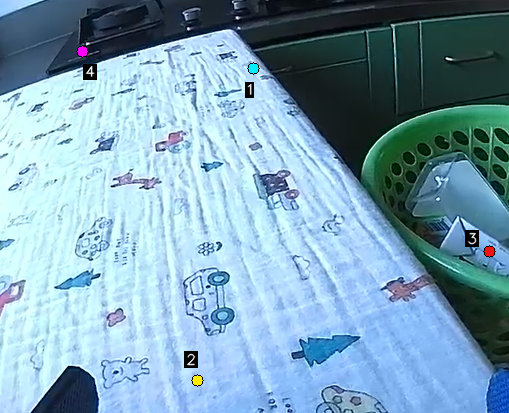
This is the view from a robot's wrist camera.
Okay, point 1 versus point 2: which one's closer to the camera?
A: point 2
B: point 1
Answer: A: point 2
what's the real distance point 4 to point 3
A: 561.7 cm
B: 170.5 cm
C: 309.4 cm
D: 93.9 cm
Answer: D: 93.9 cm
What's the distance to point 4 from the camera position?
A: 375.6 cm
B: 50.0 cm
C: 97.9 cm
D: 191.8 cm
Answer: C: 97.9 cm
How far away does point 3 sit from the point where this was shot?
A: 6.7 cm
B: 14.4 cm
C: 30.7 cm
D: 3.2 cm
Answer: C: 30.7 cm
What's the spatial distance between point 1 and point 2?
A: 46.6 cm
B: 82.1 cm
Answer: A: 46.6 cm
